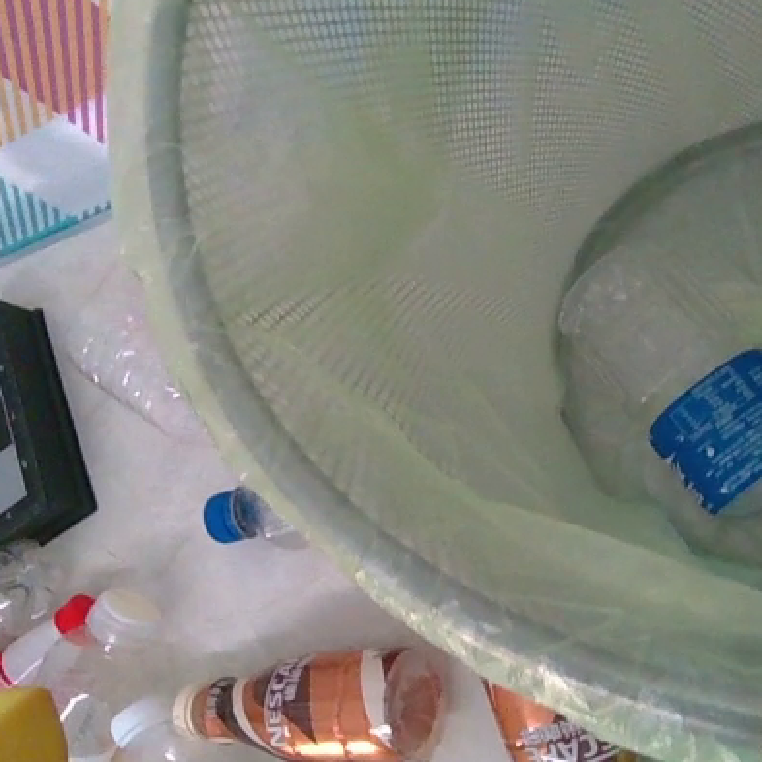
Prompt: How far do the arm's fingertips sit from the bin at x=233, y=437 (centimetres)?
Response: 7

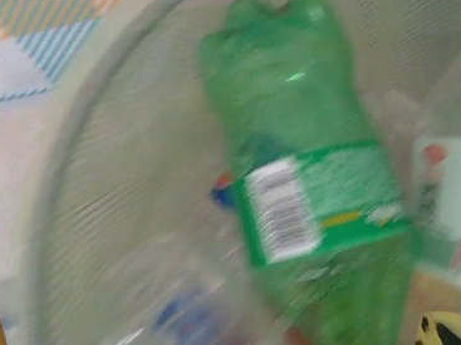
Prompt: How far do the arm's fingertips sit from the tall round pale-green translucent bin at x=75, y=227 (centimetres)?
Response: 9

